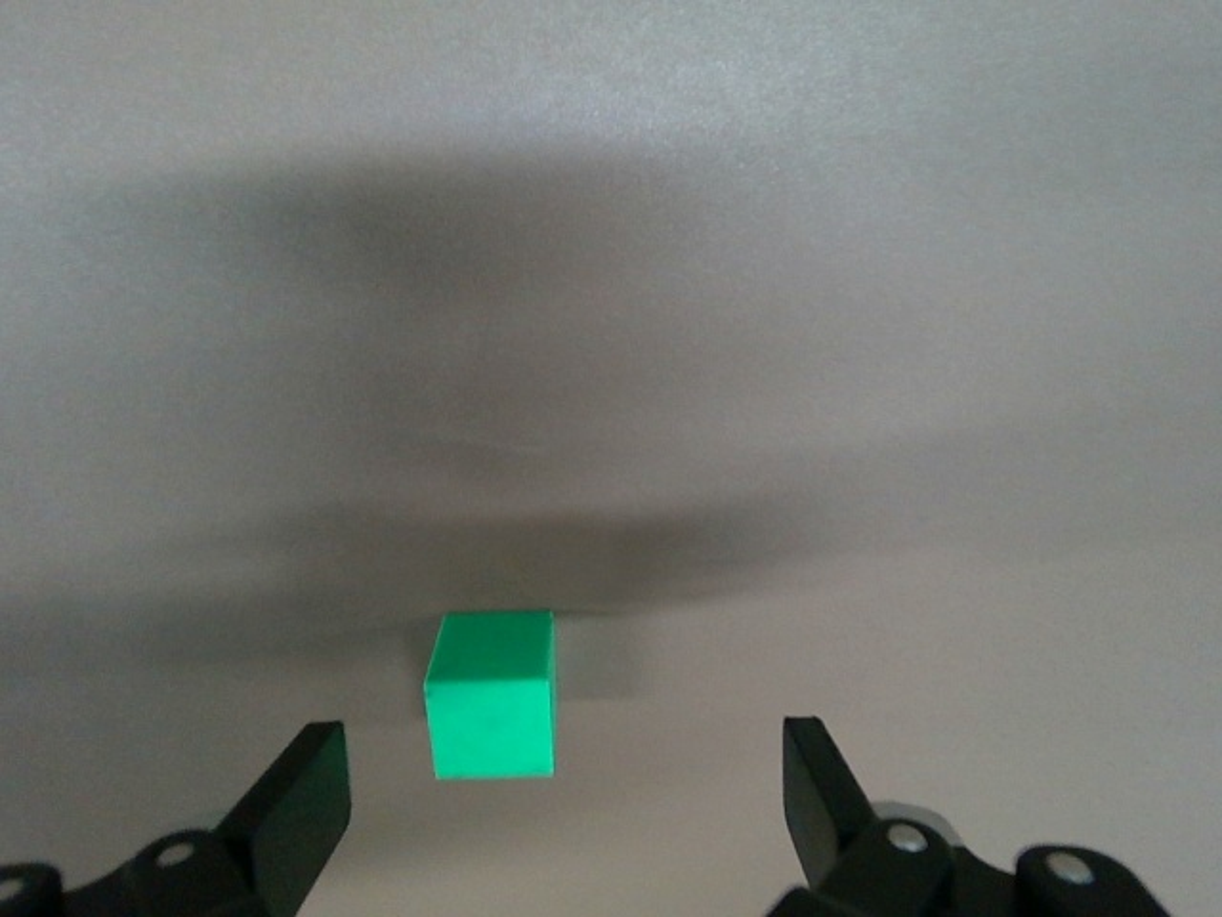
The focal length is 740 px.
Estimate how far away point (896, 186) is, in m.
0.189
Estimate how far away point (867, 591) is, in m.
0.235
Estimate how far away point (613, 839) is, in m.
0.273
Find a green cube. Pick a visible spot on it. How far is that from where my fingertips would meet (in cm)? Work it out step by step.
Where the fingertips would meet: at (567, 730), depth ≈ 16.4 cm
Green cube: at (489, 682), depth ≈ 20.5 cm
Forward = object depth - fingertip depth = 20.5 - 16.4 = 4.1 cm
Right of the fingertips ≈ -2.4 cm
Down from the fingertips ≈ 0.2 cm
Total distance = √(forward² + right² + down²) = √(4.1² + (-2.4)² + 0.2²) = 4.8 cm
